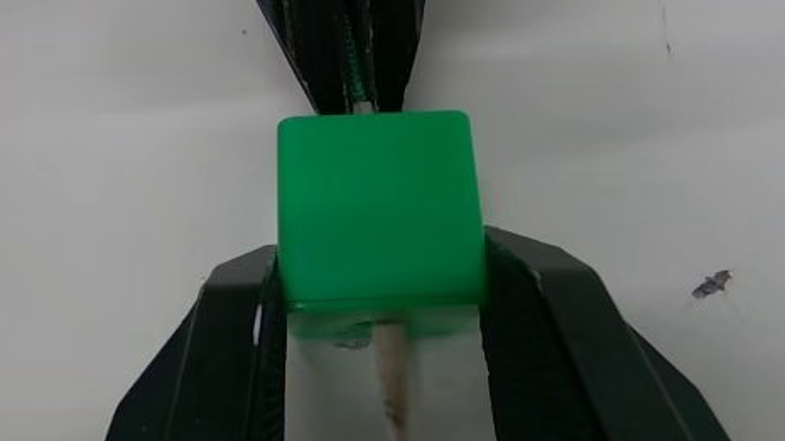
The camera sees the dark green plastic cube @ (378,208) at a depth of 0.086m.
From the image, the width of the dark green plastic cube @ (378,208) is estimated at 0.026m.
